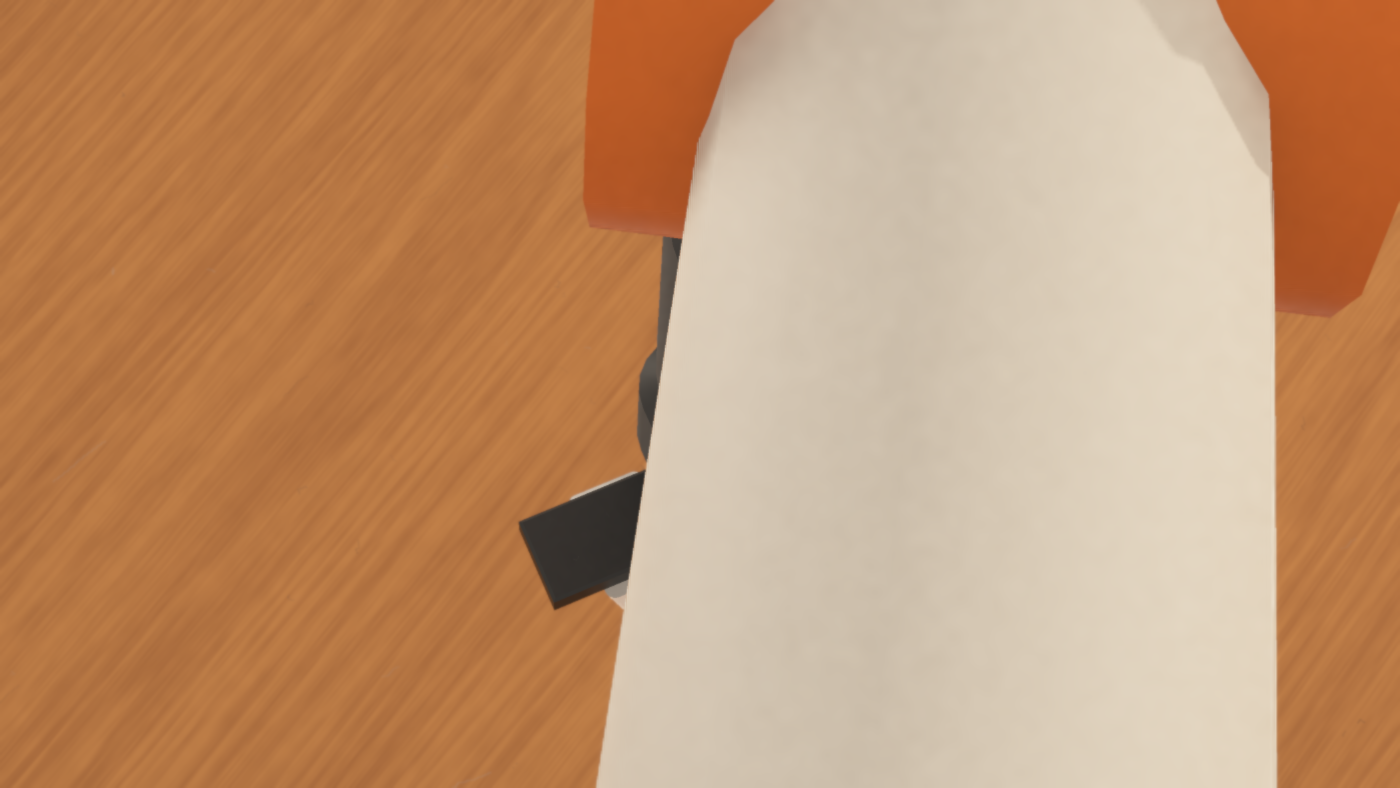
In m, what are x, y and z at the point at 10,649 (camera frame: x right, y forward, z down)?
(-0.348, 1.582, 0.129)

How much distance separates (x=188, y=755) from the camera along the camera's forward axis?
156.5 cm

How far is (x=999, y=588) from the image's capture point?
0.229 meters

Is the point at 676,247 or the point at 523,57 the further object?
the point at 523,57

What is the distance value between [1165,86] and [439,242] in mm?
1408

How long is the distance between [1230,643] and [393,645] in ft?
4.484

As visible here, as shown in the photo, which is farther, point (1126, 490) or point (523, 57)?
point (523, 57)

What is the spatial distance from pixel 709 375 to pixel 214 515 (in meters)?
1.377

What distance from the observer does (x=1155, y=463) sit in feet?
0.794

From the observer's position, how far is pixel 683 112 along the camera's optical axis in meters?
0.289

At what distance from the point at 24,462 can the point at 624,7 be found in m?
1.377

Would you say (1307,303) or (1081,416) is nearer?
(1081,416)

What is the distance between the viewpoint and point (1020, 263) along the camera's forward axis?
25.0 centimetres

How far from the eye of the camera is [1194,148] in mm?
265

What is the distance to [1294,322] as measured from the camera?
165.9 cm

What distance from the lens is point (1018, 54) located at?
26.5 centimetres

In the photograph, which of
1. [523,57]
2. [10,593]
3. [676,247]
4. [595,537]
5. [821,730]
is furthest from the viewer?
[523,57]

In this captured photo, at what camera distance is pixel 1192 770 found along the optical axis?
0.226m

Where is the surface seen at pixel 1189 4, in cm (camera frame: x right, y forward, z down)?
(4.3, 27.6, -3.4)

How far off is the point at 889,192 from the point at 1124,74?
25 mm

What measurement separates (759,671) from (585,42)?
1494 mm

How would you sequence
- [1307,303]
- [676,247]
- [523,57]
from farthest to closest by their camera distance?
[523,57] → [676,247] → [1307,303]

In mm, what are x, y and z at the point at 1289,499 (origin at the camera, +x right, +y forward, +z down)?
(306, 1625, 55)
